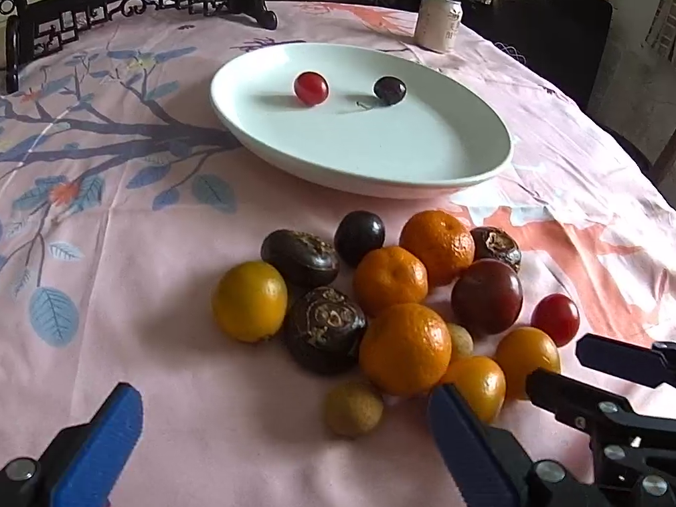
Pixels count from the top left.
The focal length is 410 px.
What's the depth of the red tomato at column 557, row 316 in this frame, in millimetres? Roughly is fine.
189 mm
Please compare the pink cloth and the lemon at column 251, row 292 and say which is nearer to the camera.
the lemon
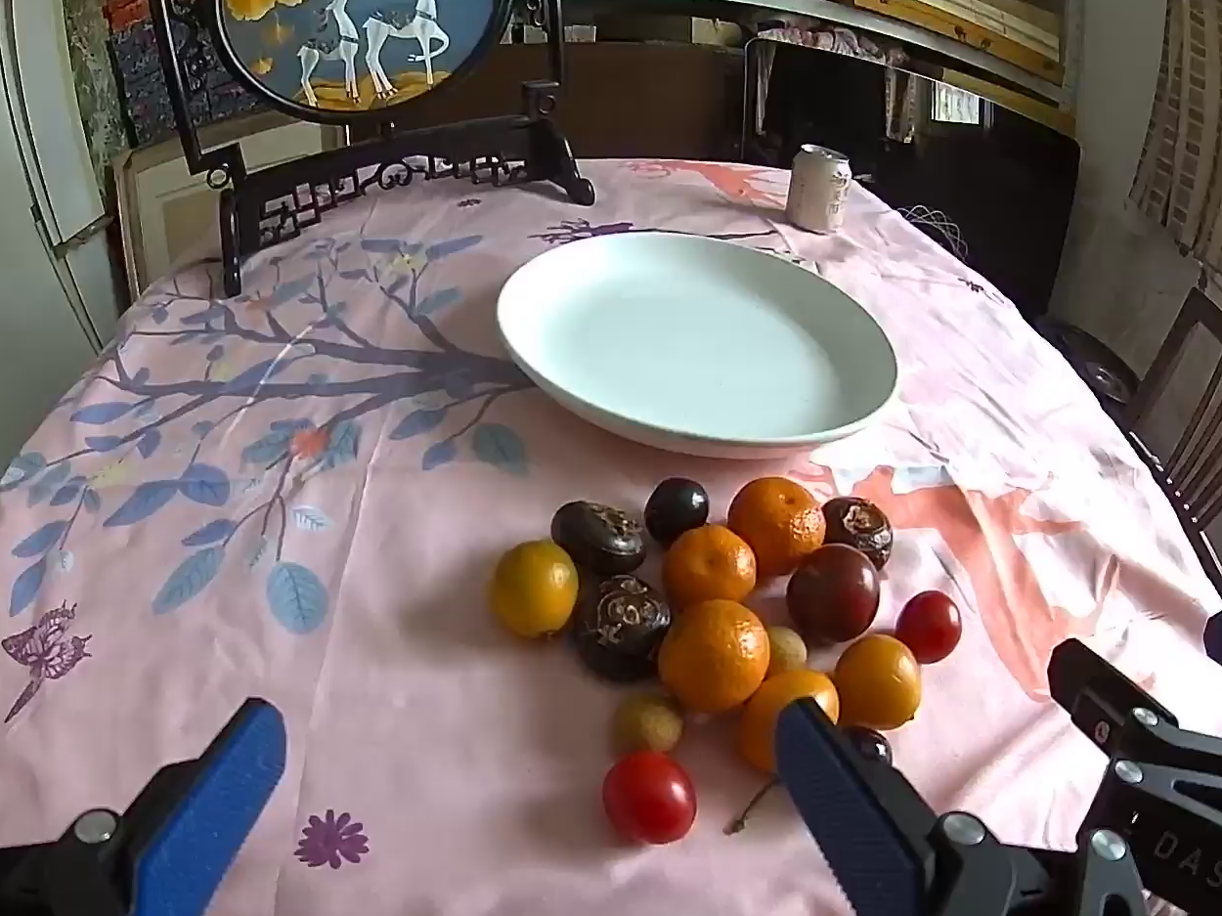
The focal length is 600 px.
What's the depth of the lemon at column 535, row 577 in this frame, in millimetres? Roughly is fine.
222 mm
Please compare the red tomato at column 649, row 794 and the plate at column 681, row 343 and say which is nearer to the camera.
the red tomato
